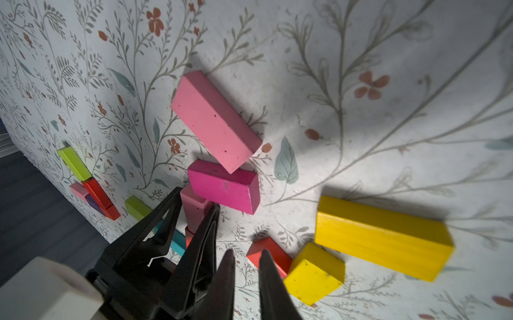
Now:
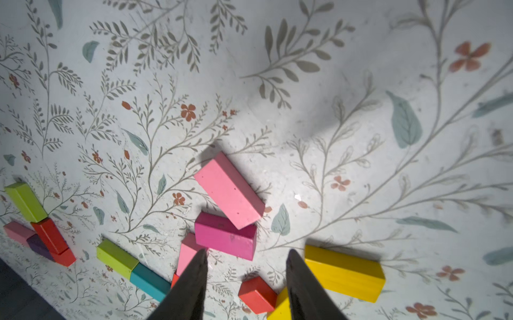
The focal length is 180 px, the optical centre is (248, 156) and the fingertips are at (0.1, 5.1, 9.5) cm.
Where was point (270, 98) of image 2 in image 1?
out of view
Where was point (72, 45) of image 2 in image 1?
out of view
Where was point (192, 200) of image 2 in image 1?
[186, 146]
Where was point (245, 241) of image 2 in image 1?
[241, 189]
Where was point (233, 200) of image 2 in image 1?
[218, 133]
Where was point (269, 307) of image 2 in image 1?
[282, 273]
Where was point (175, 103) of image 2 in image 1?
[140, 13]
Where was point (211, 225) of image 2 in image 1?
[204, 171]
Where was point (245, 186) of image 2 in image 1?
[234, 116]
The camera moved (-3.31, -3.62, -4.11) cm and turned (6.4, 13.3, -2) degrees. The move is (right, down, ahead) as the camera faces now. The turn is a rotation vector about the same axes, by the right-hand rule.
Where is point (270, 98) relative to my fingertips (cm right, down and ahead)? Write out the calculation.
In image 1: out of view, so can't triangulate
Depth ≈ 12.4 cm
Right of the camera ≈ 1.5 cm
Down from the camera ≈ -3.8 cm
From the fingertips = (right, down, depth) − fingertips = (1.5, -3.8, 12.4) − (0.1, 5.1, 9.5) = (1.4, -8.9, 2.9) cm
Between the fingers? no
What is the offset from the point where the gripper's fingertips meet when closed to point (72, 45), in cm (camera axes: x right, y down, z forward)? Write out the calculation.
In image 1: out of view, so can't triangulate
Depth ≈ 15.6 cm
Right of the camera ≈ -15.4 cm
Down from the camera ≈ -9.0 cm
From the fingertips = (right, down, depth) − fingertips = (-15.4, -9.0, 15.6) − (0.1, 5.1, 9.5) = (-15.5, -14.1, 6.1) cm
Between the fingers? no
